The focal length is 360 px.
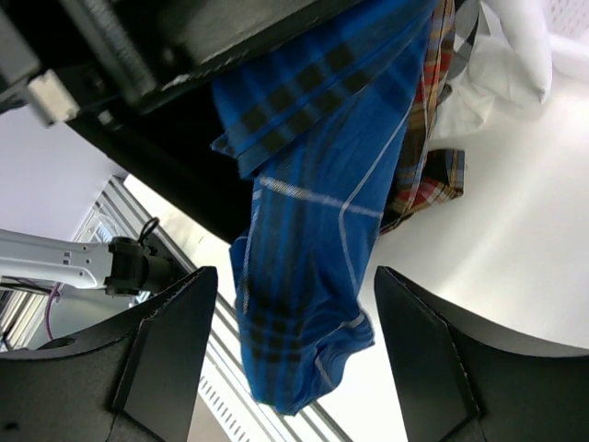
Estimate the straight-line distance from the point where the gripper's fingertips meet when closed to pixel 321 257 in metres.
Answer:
0.013

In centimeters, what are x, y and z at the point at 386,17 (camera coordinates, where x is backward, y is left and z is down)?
(-9.9, -2.5, -5.8)

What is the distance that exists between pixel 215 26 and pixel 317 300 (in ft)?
0.375

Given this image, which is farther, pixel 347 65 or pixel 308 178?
pixel 308 178

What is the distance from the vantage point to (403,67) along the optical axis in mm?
128

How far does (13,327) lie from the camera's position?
34.41 inches

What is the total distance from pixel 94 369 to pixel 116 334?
1.9 cm

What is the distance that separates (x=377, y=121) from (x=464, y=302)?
351mm

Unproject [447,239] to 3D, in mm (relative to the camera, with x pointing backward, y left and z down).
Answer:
(-443, -184, 18)

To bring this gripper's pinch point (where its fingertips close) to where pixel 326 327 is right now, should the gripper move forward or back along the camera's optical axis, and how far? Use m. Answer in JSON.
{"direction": "forward", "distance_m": 0.031}

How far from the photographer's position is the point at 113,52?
0.082 meters

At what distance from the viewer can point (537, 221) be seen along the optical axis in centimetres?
40.2

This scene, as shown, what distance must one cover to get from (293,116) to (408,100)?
5.6cm

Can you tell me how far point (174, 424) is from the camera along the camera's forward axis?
0.326 feet

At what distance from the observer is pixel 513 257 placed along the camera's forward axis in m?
0.405

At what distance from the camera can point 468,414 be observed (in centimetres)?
6.9

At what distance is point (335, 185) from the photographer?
0.138 meters

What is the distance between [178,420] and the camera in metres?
0.103

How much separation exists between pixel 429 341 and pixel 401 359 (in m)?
0.028

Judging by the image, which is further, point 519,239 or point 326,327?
point 519,239

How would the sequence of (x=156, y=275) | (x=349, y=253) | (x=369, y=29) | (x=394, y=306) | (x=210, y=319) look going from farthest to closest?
(x=156, y=275)
(x=349, y=253)
(x=210, y=319)
(x=394, y=306)
(x=369, y=29)

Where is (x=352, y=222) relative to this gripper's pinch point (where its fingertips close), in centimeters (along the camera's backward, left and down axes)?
(-0.8, -2.6, -2.1)

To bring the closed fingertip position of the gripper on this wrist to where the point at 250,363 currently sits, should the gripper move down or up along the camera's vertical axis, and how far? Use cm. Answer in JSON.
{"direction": "down", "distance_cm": 4.6}

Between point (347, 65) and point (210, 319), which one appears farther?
point (210, 319)

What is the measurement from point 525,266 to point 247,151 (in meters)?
0.396

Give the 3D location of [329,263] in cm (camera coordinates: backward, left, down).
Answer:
(-15.8, -1.4, 1.7)

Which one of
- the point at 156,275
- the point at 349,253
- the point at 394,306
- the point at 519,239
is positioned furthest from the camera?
the point at 156,275
